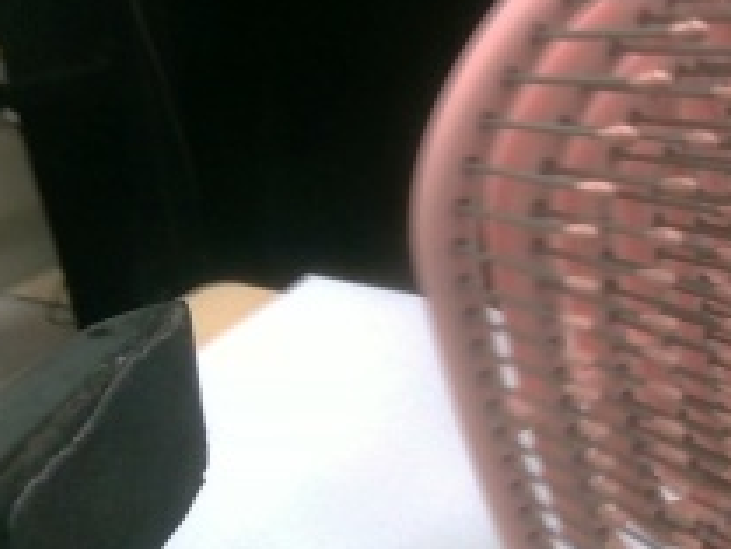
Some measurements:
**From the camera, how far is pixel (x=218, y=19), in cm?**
Looks like 149.2 centimetres.

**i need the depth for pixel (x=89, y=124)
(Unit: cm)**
I'd estimate 137.6 centimetres.

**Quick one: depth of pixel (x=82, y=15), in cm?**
The camera is 132.8 centimetres from pixel (x=82, y=15).

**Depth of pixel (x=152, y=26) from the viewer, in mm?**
It's roughly 1398 millimetres from the lens.

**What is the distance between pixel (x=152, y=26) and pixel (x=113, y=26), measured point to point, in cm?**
Around 6.3 centimetres, point to point.

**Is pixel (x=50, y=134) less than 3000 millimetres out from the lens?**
Yes.

